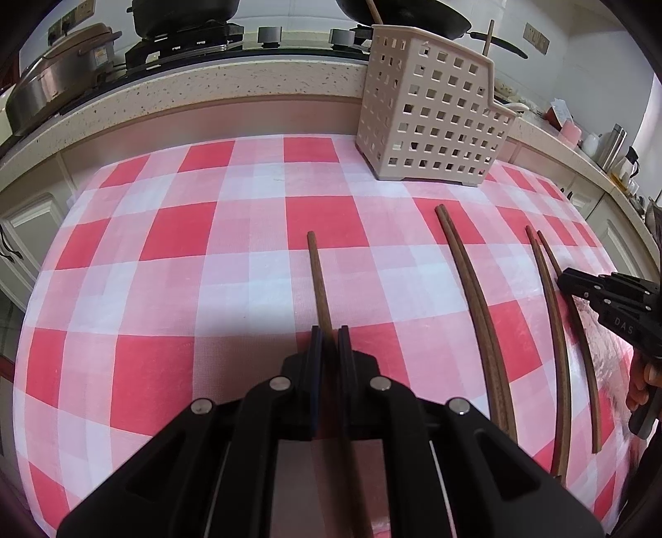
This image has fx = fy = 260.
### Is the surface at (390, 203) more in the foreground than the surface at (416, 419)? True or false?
False.

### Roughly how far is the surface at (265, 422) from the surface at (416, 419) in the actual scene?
Approximately 4.0 centimeters.

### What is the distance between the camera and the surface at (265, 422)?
Approximately 5.8 centimeters.

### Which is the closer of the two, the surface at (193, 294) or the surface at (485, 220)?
The surface at (193, 294).

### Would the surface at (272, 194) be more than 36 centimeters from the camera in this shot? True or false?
False.

